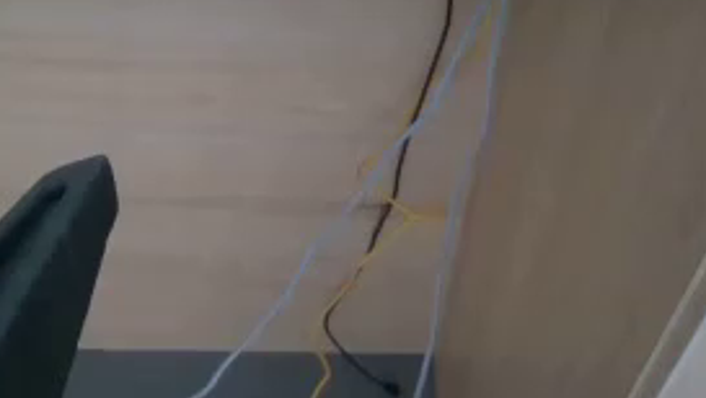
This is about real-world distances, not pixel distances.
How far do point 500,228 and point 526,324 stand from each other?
127mm

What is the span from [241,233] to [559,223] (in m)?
0.51

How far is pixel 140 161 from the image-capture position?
3.251 ft

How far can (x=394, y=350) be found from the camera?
123.8cm

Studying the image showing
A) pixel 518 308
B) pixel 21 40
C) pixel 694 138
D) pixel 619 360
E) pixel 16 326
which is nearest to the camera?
pixel 16 326

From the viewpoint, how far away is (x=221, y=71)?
0.90 meters

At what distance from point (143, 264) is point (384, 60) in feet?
1.43

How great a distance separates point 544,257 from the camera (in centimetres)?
70.1

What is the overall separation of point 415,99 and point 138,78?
289 millimetres

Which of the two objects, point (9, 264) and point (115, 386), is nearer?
point (9, 264)

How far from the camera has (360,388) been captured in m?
1.20

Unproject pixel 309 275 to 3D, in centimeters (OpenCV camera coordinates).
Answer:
(-5.6, 10.0, 113.2)

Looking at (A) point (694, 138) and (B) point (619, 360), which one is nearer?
(A) point (694, 138)

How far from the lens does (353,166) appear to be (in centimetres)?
99.4

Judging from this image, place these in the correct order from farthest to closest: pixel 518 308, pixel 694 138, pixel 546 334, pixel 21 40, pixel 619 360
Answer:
pixel 21 40 → pixel 518 308 → pixel 546 334 → pixel 619 360 → pixel 694 138

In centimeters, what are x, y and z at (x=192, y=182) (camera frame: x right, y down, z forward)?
(-18.4, -1.8, 101.4)

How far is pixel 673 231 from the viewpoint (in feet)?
1.51

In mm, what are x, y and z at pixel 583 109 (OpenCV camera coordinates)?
(165, -63, 617)

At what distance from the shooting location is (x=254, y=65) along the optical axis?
35.34 inches

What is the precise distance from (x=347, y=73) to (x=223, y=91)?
0.436 ft

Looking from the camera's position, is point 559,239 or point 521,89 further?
point 521,89

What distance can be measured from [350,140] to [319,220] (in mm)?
134

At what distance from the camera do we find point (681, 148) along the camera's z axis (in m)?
0.46
